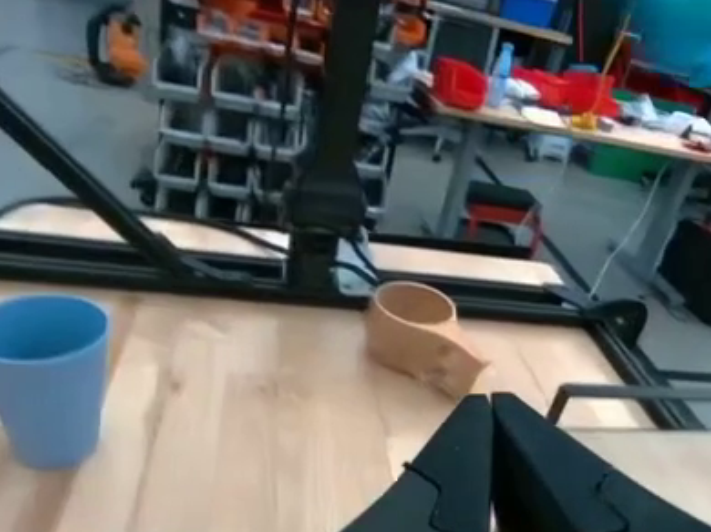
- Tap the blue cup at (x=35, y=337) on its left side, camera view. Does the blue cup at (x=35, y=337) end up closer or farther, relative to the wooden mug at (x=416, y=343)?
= closer
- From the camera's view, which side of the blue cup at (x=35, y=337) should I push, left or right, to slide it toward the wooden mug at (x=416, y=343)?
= left
